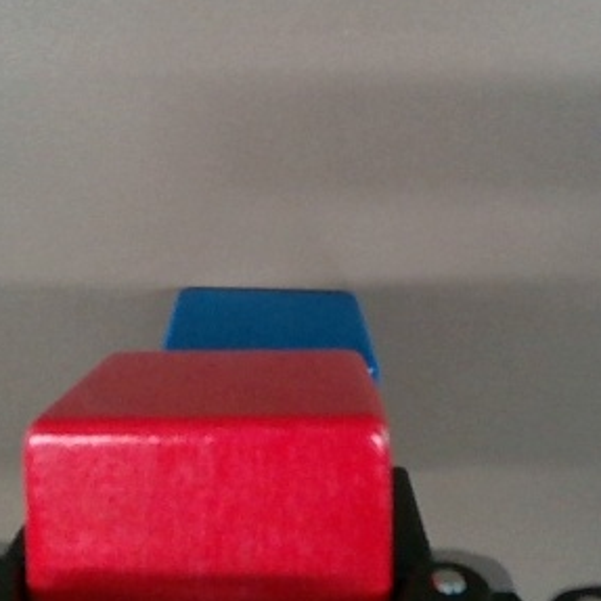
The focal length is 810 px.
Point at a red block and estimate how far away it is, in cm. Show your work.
Position in the image: (208, 530)
Edges: (26, 532), (390, 532)
Apparent size = 390 − 26 = 364 px
True size ≈ 5.1 cm
Distance = focal length × true size / apparent size = 810 × 5.1 / 364 = 11.3 cm
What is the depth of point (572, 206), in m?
0.227
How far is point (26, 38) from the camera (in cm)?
21.0
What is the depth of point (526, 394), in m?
0.241
